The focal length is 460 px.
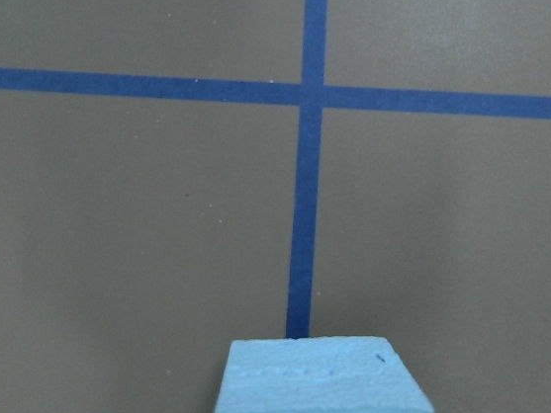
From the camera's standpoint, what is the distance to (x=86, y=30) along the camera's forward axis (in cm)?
20.7

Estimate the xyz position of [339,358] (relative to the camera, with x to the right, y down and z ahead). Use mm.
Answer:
(21, 49, 148)

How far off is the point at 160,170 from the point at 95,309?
6.7 cm

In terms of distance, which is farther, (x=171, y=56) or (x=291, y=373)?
(x=171, y=56)

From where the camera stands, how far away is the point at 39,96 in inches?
8.11

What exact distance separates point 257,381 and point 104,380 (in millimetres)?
96

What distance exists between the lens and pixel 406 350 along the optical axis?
0.192 metres

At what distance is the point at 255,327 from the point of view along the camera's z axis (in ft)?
0.640

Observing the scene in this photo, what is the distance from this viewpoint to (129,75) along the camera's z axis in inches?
8.06

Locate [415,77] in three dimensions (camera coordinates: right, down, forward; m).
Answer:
(0.061, -0.056, 0.198)

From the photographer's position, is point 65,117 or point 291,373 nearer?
point 291,373

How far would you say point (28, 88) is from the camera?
0.678ft

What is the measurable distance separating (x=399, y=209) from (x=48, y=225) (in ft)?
0.504

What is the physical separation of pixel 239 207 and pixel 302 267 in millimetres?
37

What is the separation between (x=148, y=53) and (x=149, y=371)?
140mm

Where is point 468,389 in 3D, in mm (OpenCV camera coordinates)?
(80, 76, 189)

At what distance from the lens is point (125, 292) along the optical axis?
0.652 feet

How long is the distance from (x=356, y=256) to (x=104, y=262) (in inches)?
4.31

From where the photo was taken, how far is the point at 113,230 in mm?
201

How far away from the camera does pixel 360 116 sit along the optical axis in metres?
0.199
